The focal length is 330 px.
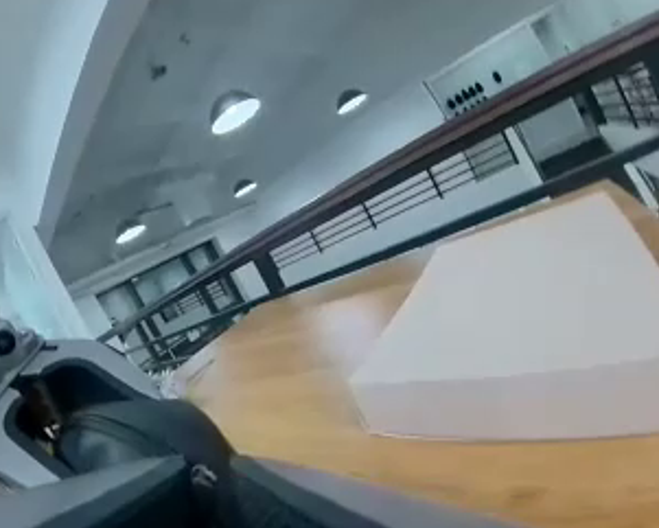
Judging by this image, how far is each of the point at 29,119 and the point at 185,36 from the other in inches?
71.88

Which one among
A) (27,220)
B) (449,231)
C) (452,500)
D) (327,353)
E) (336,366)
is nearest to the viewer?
(452,500)

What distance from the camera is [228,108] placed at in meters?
2.634

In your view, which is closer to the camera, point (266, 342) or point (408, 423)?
point (408, 423)

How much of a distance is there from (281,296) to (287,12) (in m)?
3.633

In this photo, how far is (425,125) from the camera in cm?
540.6

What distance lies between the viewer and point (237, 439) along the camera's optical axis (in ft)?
1.176

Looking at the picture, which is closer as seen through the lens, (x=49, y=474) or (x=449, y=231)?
(x=49, y=474)

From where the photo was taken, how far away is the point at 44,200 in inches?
72.07

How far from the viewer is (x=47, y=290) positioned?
77.80 inches

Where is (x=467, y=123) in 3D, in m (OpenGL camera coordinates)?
(0.322, 0.309, -0.762)

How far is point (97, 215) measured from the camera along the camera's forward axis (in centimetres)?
419.4

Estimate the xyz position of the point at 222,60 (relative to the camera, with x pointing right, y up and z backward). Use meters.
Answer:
(-1.066, 2.387, -3.428)

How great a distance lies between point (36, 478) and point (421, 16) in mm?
5788

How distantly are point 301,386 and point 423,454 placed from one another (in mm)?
221

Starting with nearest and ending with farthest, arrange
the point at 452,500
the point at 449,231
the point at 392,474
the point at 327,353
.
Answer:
the point at 452,500 < the point at 392,474 < the point at 327,353 < the point at 449,231

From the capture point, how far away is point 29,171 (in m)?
1.751

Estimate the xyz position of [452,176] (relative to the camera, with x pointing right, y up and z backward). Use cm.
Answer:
(193.1, 133.9, -537.5)

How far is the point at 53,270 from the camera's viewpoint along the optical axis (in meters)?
2.042

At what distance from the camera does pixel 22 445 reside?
0.111 meters

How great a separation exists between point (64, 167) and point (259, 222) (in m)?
5.152

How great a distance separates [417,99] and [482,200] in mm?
1830

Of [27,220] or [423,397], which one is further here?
[27,220]
